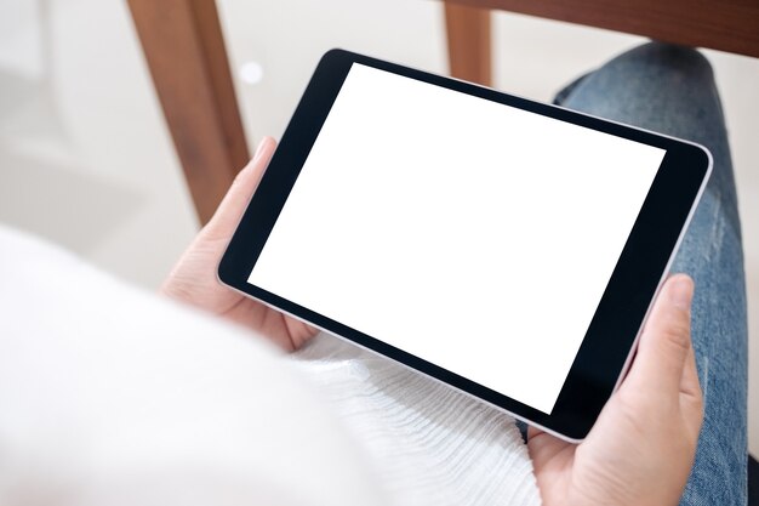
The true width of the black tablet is 5 in.
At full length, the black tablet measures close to 8 in.
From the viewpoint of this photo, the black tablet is 22 in away.
